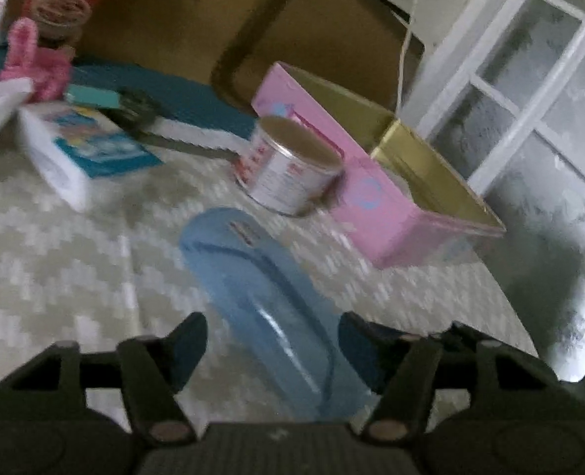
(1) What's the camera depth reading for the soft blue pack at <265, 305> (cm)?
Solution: 18.3
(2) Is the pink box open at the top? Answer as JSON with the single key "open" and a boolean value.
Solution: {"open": true}
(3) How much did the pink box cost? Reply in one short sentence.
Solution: The photo can't tell me what the pink box cost.
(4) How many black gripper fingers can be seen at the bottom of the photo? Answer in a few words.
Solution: Two gripper fingers
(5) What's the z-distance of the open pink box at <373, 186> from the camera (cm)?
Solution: 32.6
